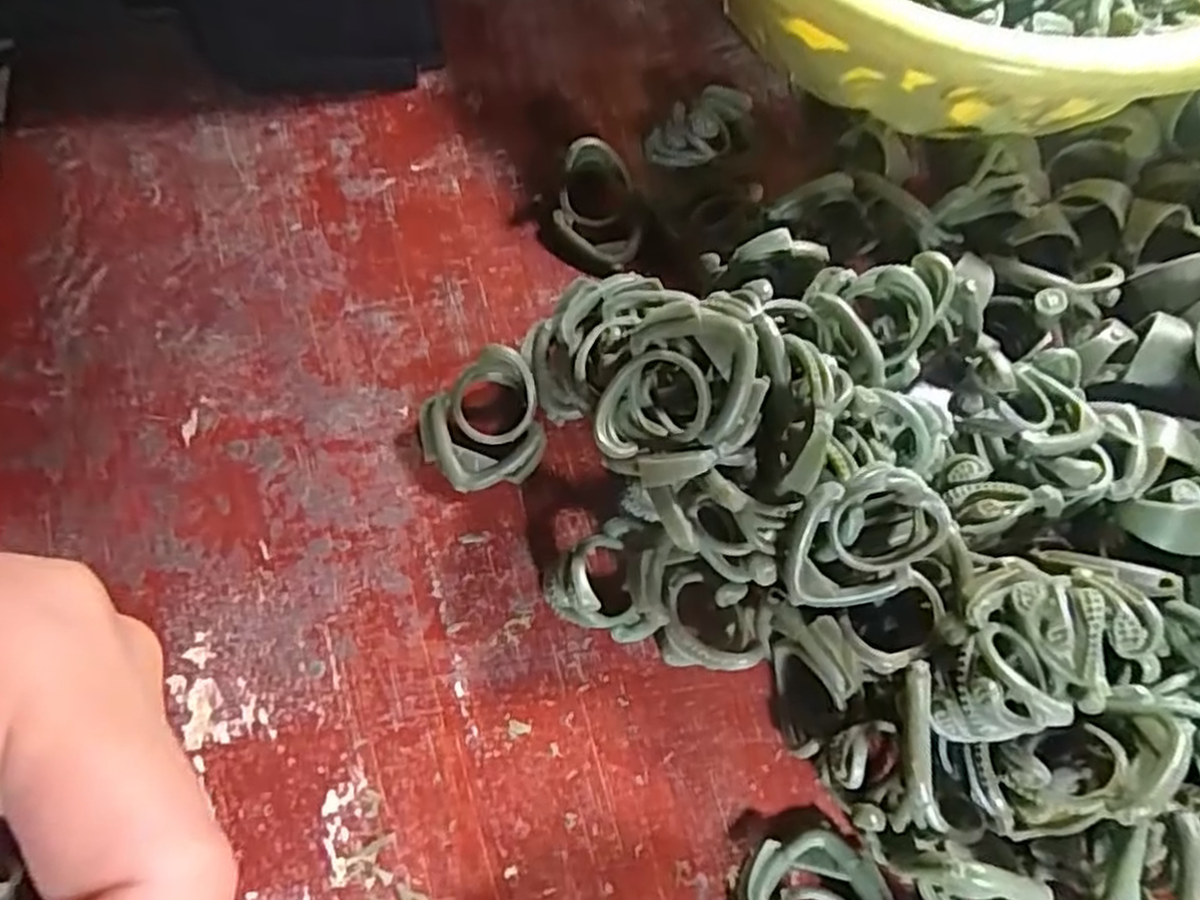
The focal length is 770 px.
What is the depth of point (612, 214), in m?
0.230
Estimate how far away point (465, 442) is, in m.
0.199
